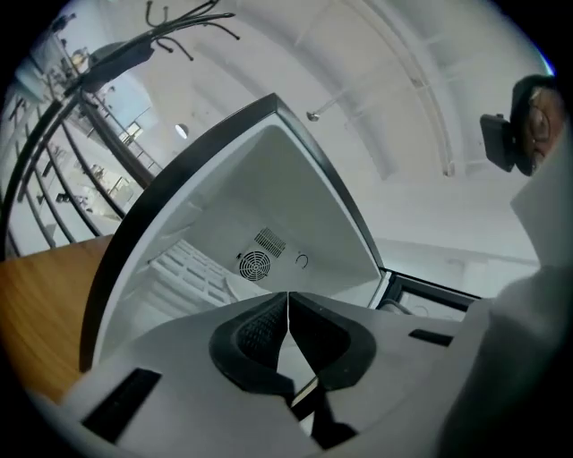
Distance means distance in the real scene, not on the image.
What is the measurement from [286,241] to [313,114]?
106.54 inches

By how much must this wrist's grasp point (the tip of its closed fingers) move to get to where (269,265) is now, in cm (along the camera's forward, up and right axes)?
(24.3, -4.5, -5.7)

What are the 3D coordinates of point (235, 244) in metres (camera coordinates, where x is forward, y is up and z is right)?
(0.305, -0.038, -0.123)

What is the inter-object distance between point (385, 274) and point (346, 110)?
3.471 meters

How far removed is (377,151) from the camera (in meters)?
2.569

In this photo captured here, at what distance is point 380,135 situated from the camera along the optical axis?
224.3cm

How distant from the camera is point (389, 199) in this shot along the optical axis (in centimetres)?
281.6

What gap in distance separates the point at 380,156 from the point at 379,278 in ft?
11.766

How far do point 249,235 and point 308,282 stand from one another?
9.83 inches

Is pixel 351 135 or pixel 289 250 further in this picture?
pixel 351 135

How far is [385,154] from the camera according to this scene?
8.265ft

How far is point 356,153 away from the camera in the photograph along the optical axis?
2.986 metres

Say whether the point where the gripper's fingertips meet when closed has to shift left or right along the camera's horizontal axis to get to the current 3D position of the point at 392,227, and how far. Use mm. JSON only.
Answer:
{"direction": "right", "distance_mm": 2309}

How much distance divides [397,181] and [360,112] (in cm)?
190.6

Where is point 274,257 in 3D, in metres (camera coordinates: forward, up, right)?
(0.358, -0.077, -0.035)

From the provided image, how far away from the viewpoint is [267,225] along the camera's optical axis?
0.338 metres

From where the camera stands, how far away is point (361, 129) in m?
2.392

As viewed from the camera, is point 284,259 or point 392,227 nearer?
point 284,259

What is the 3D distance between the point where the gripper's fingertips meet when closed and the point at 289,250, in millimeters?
272

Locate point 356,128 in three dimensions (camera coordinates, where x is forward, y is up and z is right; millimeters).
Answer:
(2442, 2272, 1564)

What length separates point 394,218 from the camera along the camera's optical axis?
257.1cm

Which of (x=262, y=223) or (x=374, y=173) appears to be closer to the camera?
(x=262, y=223)

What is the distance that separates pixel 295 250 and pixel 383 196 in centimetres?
362.2

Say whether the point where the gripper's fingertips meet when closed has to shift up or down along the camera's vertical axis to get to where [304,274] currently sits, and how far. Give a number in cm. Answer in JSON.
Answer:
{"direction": "down", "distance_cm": 9.4}

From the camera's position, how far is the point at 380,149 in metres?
2.510
